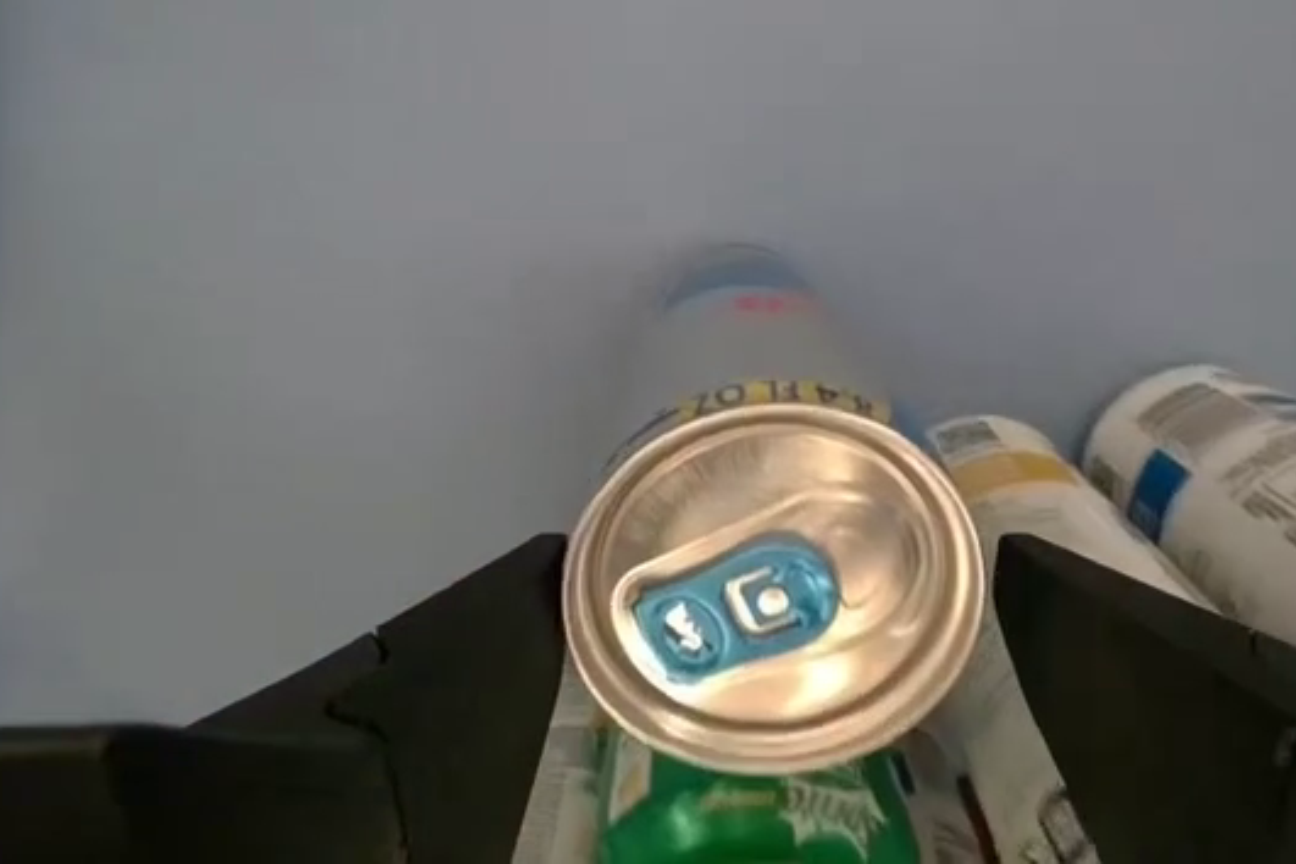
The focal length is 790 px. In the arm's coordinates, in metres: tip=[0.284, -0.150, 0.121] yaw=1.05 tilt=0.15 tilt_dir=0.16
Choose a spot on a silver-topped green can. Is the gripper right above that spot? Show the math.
Silver-topped green can: at (774, 594)
Where the gripper would land: (786, 569)
Gap right in the image: about -0.003 m
Gap up in the image: about 0.006 m (as if seen from straight overhead; perspective puts the point's pixel below the landing spot)
Image right, in the arm's axes = (cos(yaw), sin(yaw)) = (cos(1.05), sin(1.05)) = (0.498, 0.867)
Image up, in the arm's axes = (-sin(yaw), cos(yaw)) = (-0.867, 0.498)
Move = gap right * image right + gap up * image up = -0.003 * (0.498, 0.867) + 0.006 * (-0.867, 0.498) = (-0.007, 0.000) m
Goal = tip + move = (0.284, -0.150) + (-0.007, 0.000) = (0.277, -0.150) m
Distance to move = sqrt((-0.007)^2 + 0.000^2) = 0.007 m
Lined up (within 0.02 m)? 0.007 < 0.02, so yes
